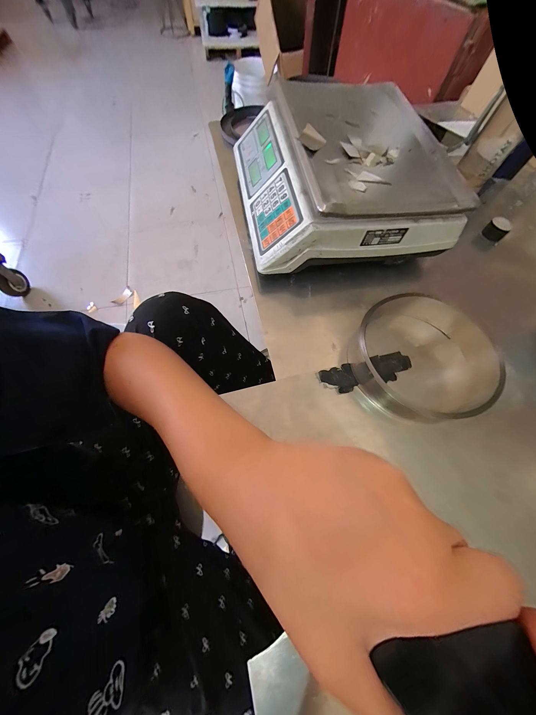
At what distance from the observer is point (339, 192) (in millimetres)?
304

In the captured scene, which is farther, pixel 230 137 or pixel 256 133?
pixel 230 137

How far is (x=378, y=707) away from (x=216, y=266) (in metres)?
1.503

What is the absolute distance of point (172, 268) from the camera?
1483mm

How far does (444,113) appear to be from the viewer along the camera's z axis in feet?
2.158

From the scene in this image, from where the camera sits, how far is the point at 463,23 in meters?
0.589

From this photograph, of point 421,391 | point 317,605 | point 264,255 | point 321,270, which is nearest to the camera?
point 317,605

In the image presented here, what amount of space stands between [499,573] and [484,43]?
110.3 centimetres

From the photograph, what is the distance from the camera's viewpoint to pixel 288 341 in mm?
354

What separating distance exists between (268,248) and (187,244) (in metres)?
1.268

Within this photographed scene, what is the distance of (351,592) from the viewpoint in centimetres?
8.7

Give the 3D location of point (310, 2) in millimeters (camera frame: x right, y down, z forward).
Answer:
(151, -1267, 834)

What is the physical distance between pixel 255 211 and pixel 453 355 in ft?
1.259

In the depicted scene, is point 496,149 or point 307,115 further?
point 496,149

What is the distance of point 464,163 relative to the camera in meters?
0.495

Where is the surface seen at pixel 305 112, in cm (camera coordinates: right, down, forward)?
(6.2, -40.4, 38.5)

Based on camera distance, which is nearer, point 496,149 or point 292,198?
point 292,198

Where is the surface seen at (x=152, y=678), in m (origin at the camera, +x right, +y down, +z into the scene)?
(-0.159, 0.442, 0.322)

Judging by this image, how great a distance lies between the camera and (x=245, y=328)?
1.203 meters

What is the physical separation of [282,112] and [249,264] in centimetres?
23.8

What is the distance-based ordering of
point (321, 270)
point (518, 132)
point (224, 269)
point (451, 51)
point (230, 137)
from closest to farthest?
point (321, 270)
point (518, 132)
point (230, 137)
point (451, 51)
point (224, 269)

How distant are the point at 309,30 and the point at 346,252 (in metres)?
1.218

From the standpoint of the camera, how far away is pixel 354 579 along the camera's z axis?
0.089 metres
